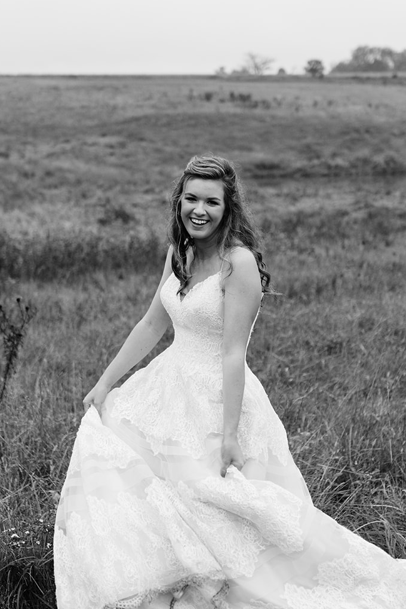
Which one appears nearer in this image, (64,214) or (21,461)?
(21,461)

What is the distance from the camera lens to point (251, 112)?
137ft

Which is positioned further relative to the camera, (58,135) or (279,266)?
(58,135)

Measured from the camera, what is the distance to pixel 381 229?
1529cm

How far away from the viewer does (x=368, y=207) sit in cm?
1945

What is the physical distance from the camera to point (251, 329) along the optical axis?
9.36ft

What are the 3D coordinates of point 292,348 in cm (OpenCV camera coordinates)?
(91, 45, 659)

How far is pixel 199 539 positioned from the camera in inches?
101

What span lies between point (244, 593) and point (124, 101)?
4608cm

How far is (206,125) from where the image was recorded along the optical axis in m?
37.7

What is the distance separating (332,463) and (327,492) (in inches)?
11.5

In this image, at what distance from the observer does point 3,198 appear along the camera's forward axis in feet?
68.9

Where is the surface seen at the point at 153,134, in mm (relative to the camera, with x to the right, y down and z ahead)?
(-2577, -8844, 35185)

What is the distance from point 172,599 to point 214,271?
1432 millimetres

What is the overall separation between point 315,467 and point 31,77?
72.2 m

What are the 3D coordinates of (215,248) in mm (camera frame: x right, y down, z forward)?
(58, -256, 3078)

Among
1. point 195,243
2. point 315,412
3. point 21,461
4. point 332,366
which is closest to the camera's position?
point 195,243

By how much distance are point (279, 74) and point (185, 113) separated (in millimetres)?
44177

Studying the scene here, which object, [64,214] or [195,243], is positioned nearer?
[195,243]

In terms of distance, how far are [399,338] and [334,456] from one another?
296cm

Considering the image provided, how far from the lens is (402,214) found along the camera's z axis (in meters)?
17.8

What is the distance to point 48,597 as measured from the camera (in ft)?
10.1

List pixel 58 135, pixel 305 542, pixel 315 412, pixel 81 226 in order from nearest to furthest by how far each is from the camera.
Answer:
pixel 305 542
pixel 315 412
pixel 81 226
pixel 58 135
